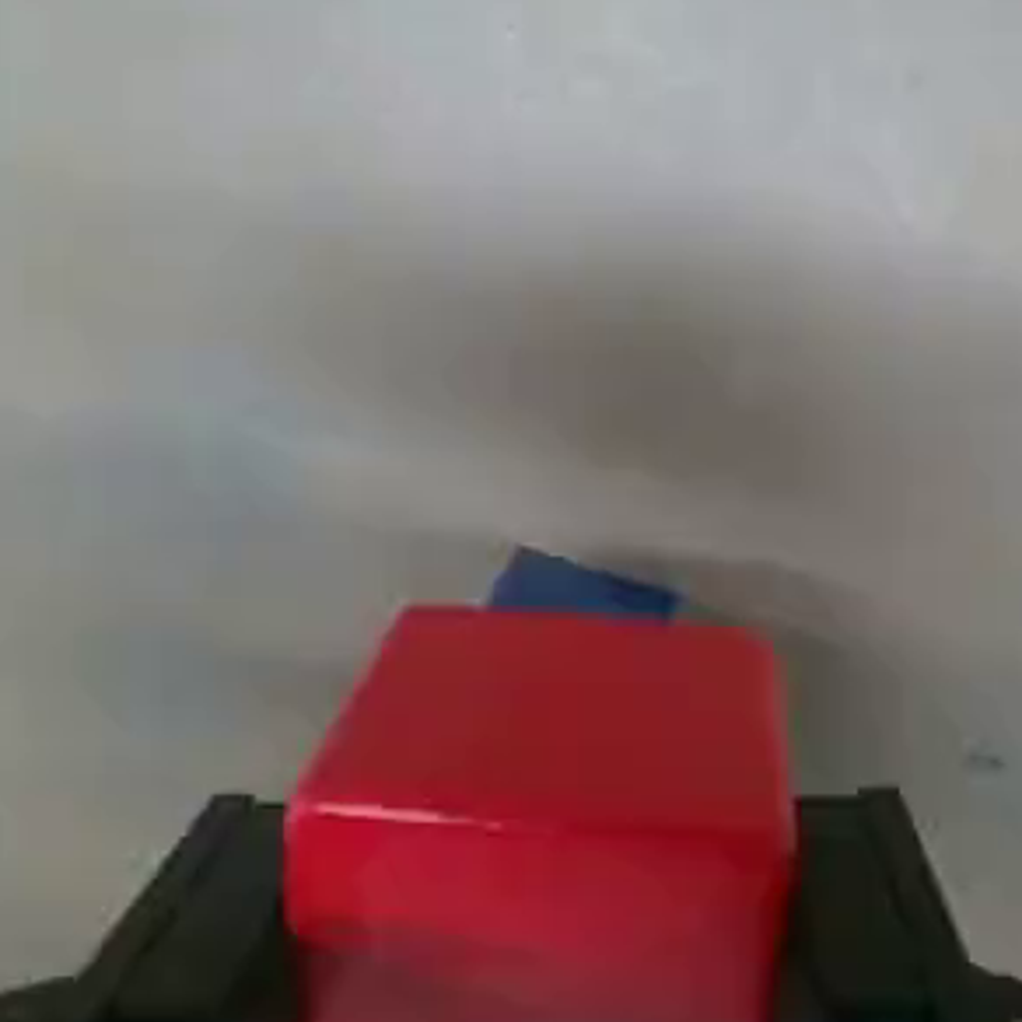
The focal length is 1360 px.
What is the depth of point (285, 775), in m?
0.254
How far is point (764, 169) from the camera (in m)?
0.234
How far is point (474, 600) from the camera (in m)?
0.248
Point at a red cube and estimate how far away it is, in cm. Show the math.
Position in the image: (537, 831)
Opposite edges: (288, 894), (779, 940)
Apparent span = √((779 − 288)² + (940 − 894)²) = 493 px
Actual span ≈ 4.4 cm
Depth = focal length × actual span ÷ apparent span = 1360 × 4.4 ÷ 493 = 12.1 cm
